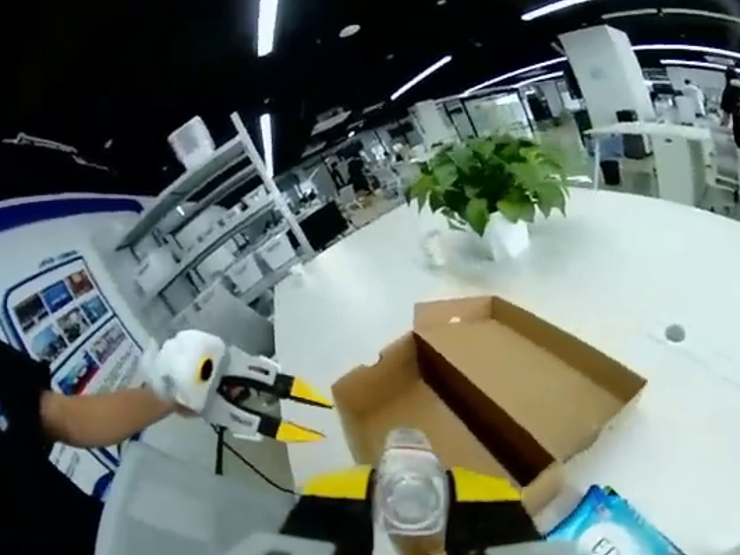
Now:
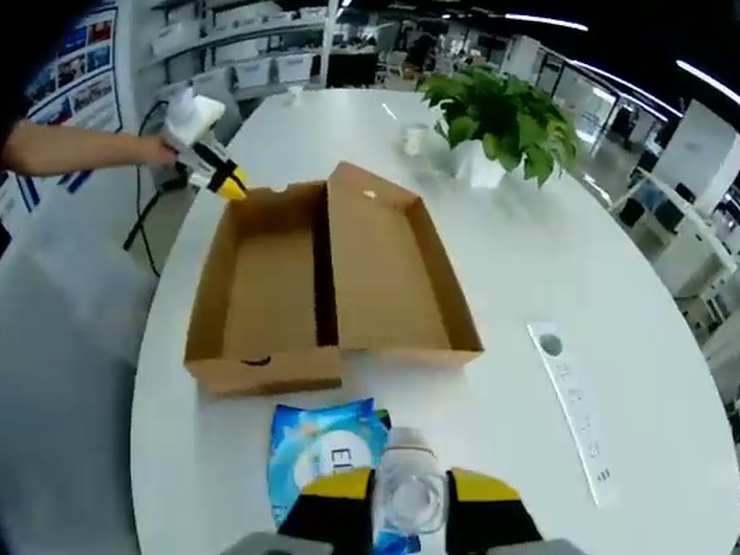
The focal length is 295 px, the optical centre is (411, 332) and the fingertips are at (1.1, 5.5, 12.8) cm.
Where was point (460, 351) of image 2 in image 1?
[634, 395]
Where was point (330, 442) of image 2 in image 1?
[590, 542]
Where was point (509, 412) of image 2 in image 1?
[691, 410]
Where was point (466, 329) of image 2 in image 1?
[622, 376]
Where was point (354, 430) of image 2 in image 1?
[599, 519]
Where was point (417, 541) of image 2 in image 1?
out of view
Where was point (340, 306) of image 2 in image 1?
[526, 427]
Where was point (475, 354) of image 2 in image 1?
[643, 389]
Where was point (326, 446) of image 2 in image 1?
[588, 547]
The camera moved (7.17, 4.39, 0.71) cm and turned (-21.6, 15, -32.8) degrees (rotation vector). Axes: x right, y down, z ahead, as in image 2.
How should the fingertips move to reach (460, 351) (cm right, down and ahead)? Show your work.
Match in image 1: (634, 395)
Lens distortion: too large to triangulate
Estimated depth ~ 30.0 cm
Right of the camera = (x - centre x) * depth / focal length = (460 - 411) * 30.0 / 295 = 5.0 cm
Down from the camera = (y - centre y) * depth / focal length = (351 - 332) * 30.0 / 295 = 1.9 cm
Offset = (right, down, depth) - fingertips = (5.0, 1.9, 30.0) - (1.1, 5.5, 12.8) = (3.9, -3.6, 17.2) cm
Between the fingers? no
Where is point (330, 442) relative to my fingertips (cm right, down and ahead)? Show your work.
Match in image 1: (590, 542)
Lens distortion: too large to triangulate
Estimated depth ~ 25.2 cm
Right of the camera ~ -7.4 cm
Down from the camera ~ 10.2 cm
Offset = (right, down, depth) - fingertips = (-7.4, 10.2, 25.2) - (1.1, 5.5, 12.8) = (-8.5, 4.7, 12.4) cm
Between the fingers? no
